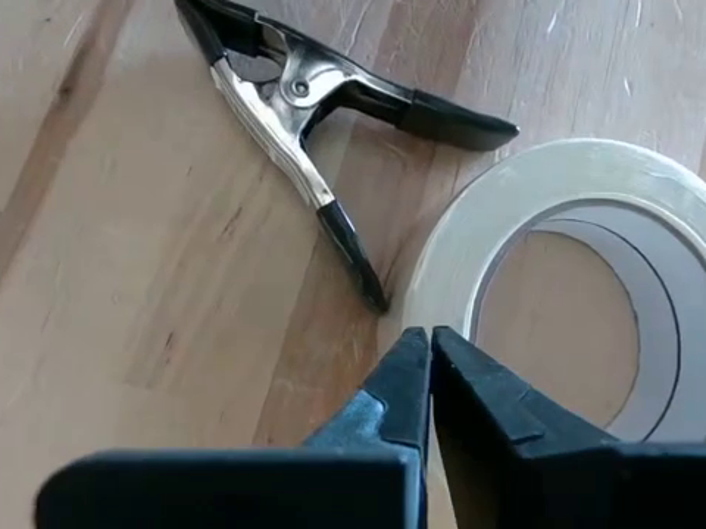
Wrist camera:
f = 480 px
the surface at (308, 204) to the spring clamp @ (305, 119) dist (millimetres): 24
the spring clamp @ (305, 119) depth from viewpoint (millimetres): 135
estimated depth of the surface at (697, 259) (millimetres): 130
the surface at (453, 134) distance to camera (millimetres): 156
